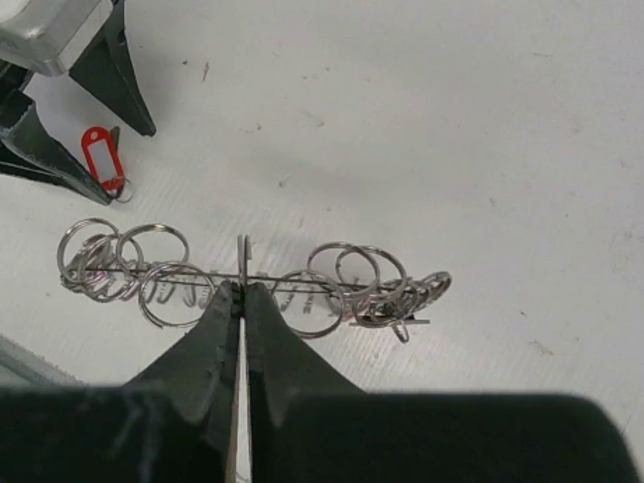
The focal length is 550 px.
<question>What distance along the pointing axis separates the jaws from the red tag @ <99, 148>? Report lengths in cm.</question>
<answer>20.8 cm.</answer>
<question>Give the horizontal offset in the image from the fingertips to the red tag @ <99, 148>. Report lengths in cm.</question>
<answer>10.5 cm to the left.</answer>
